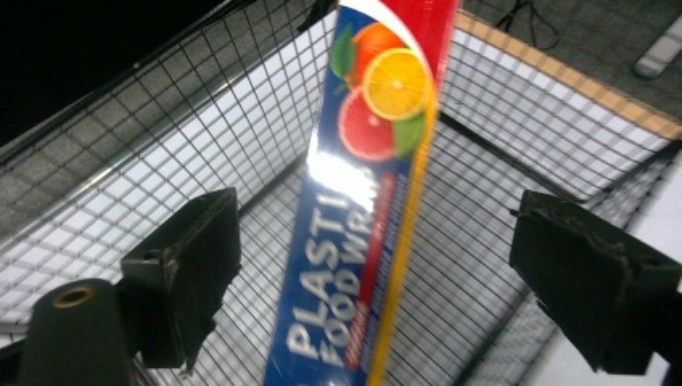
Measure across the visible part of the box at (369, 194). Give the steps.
Physical size ≈ 5.1 cm
Opposite edges: (302, 181), (417, 204)
Apparent size = √((417 − 302)² + (204 − 181)²) = 117 px
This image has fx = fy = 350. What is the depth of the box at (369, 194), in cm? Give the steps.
Distance = focal length × physical size / apparent size = 350 × 5.1 / 117 = 15.3 cm
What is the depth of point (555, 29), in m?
1.205
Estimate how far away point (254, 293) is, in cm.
26.8
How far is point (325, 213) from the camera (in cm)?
15.4
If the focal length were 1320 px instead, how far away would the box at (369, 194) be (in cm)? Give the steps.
Distance = focal length × physical size / apparent size = 1320 × 5.1 / 117 = 57.5 cm
